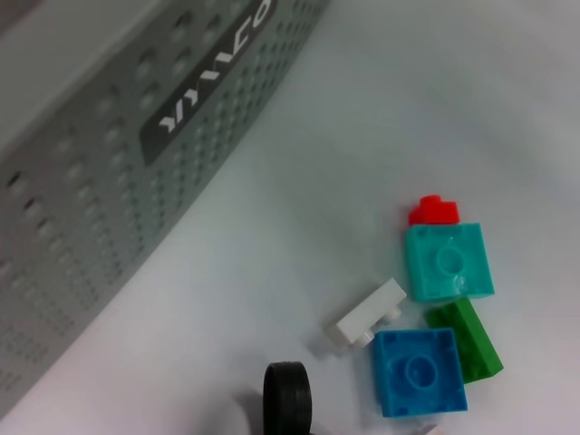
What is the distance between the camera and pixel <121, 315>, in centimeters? 20.6
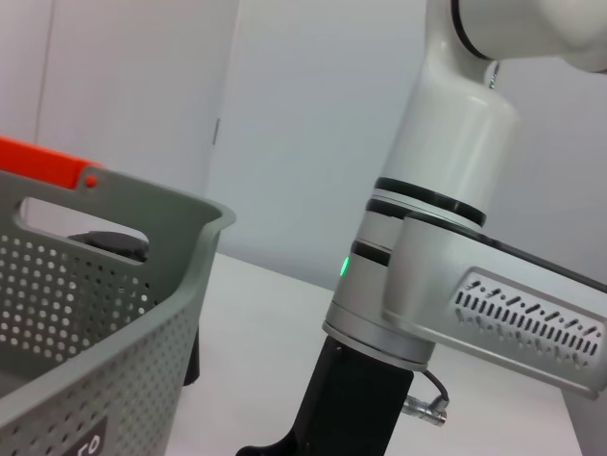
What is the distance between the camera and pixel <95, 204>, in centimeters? 43.3
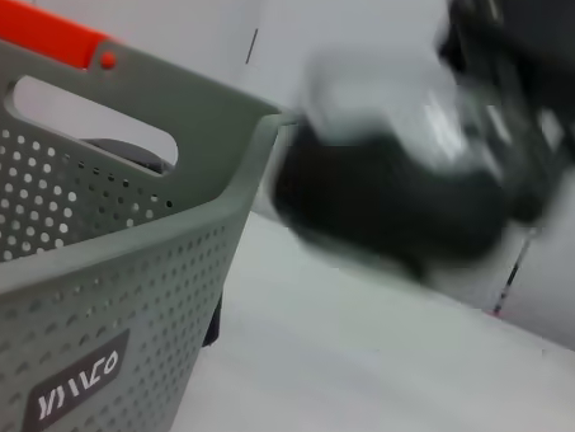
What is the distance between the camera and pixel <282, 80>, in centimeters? 94.4
